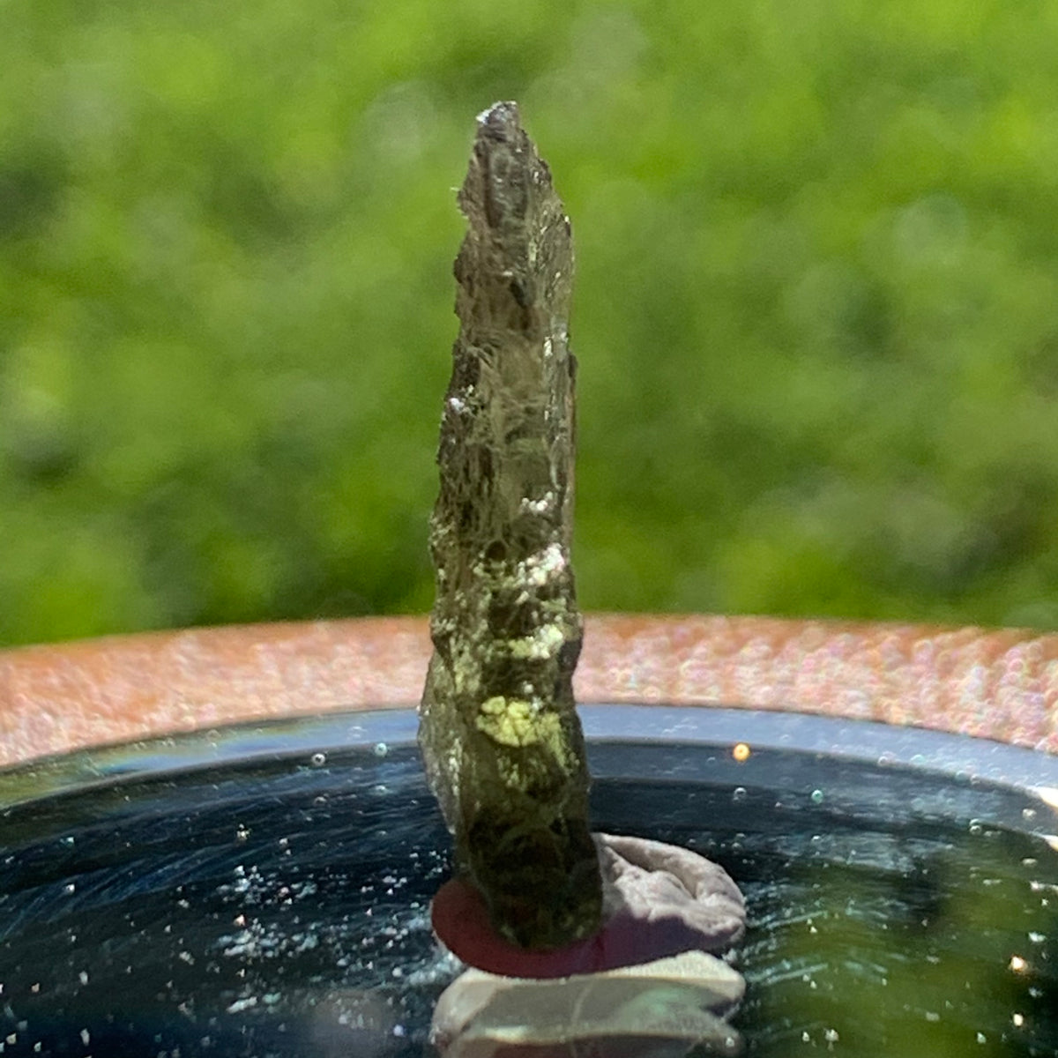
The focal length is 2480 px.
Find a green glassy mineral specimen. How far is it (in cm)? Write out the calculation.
Location: (508, 560)
Opposite edges: (502, 102), (514, 941)
Span in pixels = √((514 - 502)² + (941 - 102)²) = 839 px
Actual span ≈ 2.7 cm
Distance = focal length × actual span / span in pixels = 2480 × 2.7 / 839 = 8.0 cm
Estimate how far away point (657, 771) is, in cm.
9.8
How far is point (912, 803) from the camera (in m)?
0.094
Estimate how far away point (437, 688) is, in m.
0.085
